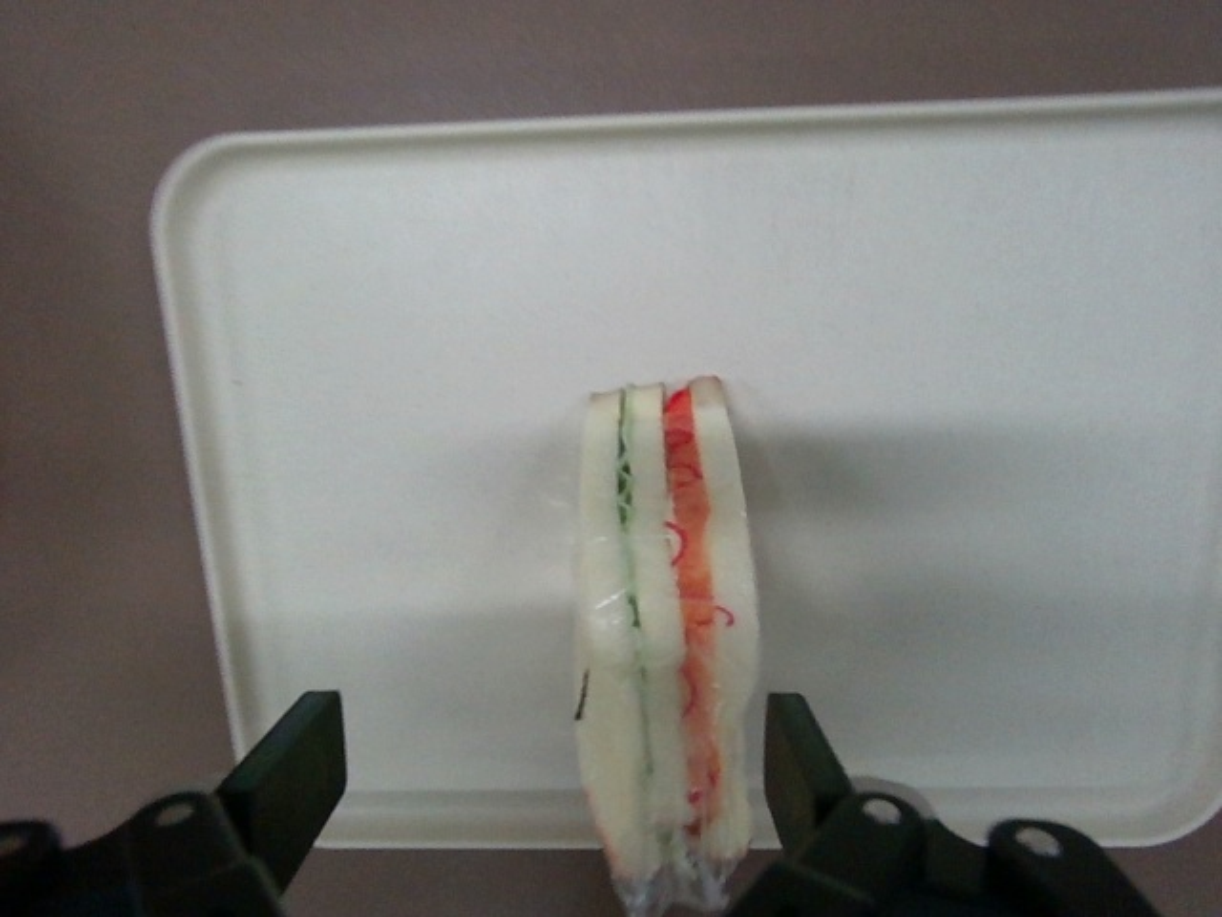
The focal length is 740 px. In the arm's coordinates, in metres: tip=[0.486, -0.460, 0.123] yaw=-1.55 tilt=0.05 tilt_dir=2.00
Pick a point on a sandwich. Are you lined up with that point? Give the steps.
Sandwich: pixel (659, 633)
Spot straight below the gripper: (579, 624)
Error right in the picture ≈ 0.022 m
Error up in the picture ≈ 0.000 m
Picture right, in the arm's axes = (cos(yaw), sin(yaw)) = (cos(-1.55), sin(-1.55)) = (0.021, -1.000)
Picture up, in the arm's axes = (-sin(yaw), cos(yaw)) = (1.000, 0.021)
Move = error right × picture right + error up × picture up = 0.022 × (0.021, -1.000) + 0.000 × (1.000, 0.021) = (0.000, -0.022) m
Target = tip + move = (0.486, -0.460) + (0.000, -0.022) = (0.486, -0.482) m
Length of the move = √(0.000² + (-0.022)²) = 0.022 m
Lined up (within 0.02 m)? 0.022 ≥ 0.02, so no
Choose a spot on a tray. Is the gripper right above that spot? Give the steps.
Tray: pixel (382, 383)
Spot straight below the gripper: (579, 624)
Error right in the picture ≈ -0.075 m
Error up in the picture ≈ 0.064 m
Picture right, in the arm's axes = (cos(yaw), sin(yaw)) = (cos(-1.55), sin(-1.55)) = (0.021, -1.000)
Picture up, in the arm's axes = (-sin(yaw), cos(yaw)) = (1.000, 0.021)
Move = error right × picture right + error up × picture up = -0.075 × (0.021, -1.000) + 0.064 × (1.000, 0.021) = (0.062, 0.076) m
Target = tip + move = (0.486, -0.460) + (0.062, 0.076) = (0.548, -0.384) m
Length of the move = √(0.062² + 0.076²) = 0.098 m
Lined up (within 0.02 m)? 0.098 ≥ 0.02, so no
